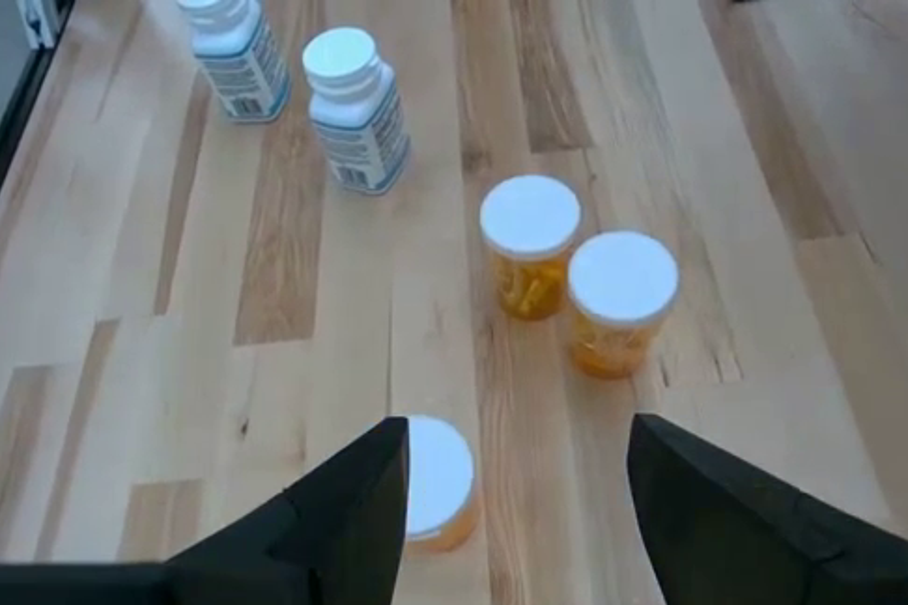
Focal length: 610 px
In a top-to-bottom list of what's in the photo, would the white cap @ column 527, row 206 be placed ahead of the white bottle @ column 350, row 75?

no

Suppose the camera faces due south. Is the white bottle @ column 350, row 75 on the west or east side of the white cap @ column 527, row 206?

east

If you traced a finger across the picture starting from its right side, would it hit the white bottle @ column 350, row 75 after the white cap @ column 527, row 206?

yes

